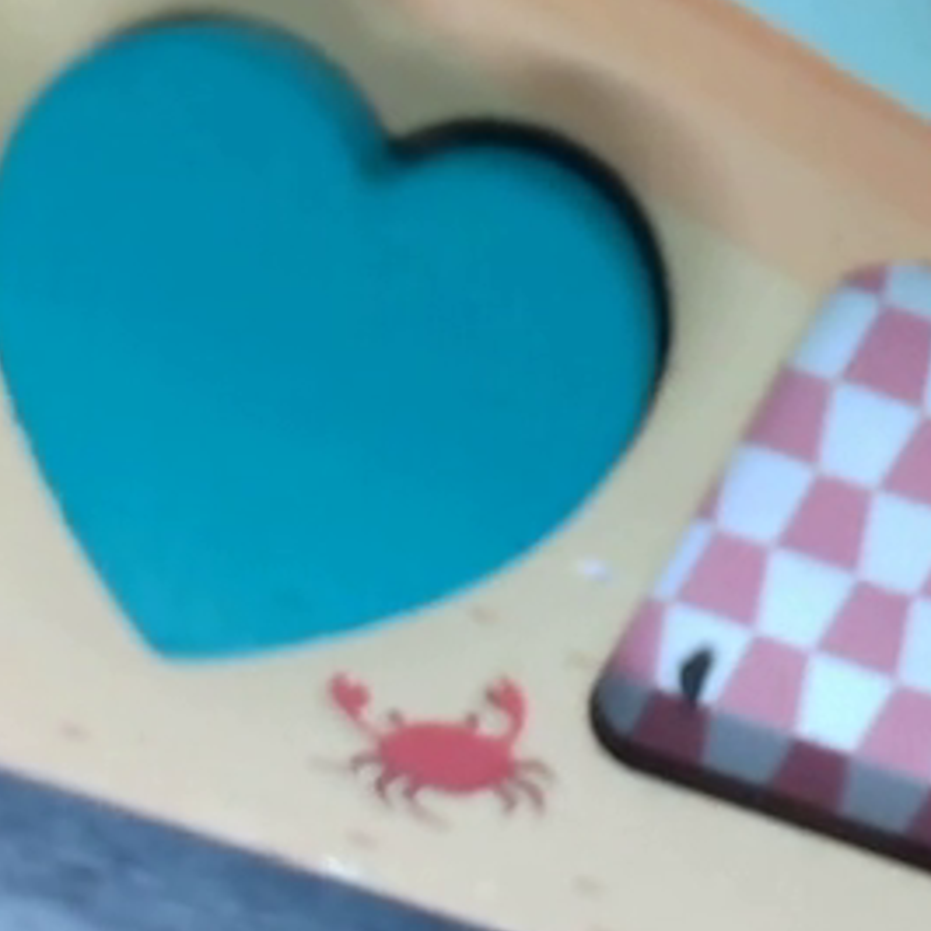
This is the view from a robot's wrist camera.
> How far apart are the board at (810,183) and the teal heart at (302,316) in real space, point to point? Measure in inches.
0.9 in
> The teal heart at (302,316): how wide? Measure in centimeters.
2.7 cm
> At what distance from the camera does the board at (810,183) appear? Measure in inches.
3.7 in
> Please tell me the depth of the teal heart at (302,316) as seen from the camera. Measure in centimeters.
9.0 cm
